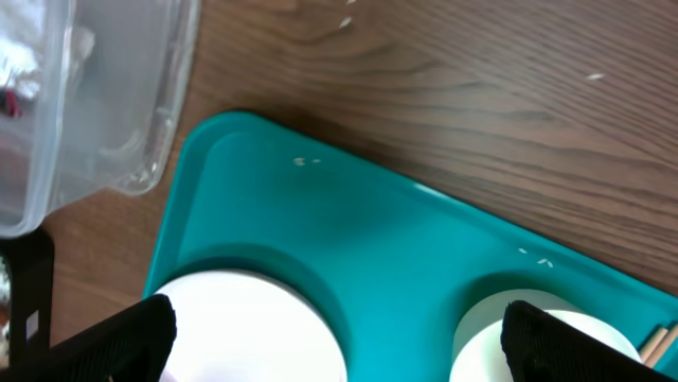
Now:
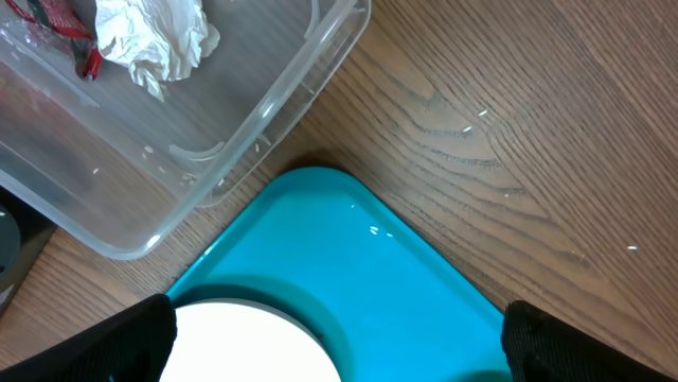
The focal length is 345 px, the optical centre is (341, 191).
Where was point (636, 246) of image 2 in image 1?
[601, 74]
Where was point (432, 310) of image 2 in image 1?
[395, 225]
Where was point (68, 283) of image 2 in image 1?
[80, 302]
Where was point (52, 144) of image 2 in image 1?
[22, 185]
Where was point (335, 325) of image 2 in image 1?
[307, 271]
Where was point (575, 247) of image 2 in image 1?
[524, 102]
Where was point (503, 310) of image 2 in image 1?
[474, 201]
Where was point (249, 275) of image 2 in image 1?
[211, 246]
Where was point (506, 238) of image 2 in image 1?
[440, 120]
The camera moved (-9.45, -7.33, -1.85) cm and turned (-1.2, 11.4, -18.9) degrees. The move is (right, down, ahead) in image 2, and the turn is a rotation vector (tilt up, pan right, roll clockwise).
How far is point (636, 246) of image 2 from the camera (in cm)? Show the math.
In image 1: (601, 74)
Lens distortion: small
With the camera's turn undone = (601, 74) rotated by (1.2, -11.4, 18.9) degrees = (529, 151)
Parallax in x = 529 - 636 = -107 px
Pixels from centre = 529 - 341 = 188 px
Depth = (focal length × move right - pixels from centre × move ahead) / parallax = (345 × (-9.45) - 188 × (-1.85)) / (-107) = (-3260.25 - (-347.8)) / (-107) = -2912.45 / (-107) = 27.2 cm
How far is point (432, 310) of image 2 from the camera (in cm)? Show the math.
In image 1: (395, 225)
Lens distortion: small
With the camera's turn undone = (395, 225) rotated by (1.2, -11.4, 18.9) degrees = (315, 222)
Parallax in x = 315 - 432 = -117 px
Pixels from centre = 315 - 341 = -26 px
Depth = (focal length × move right - pixels from centre × move ahead) / parallax = (345 × (-9.45) - (-26) × (-1.85)) / (-117) = (-3260.25 - 48.1) / (-117) = -3308.35 / (-117) = 28.3 cm
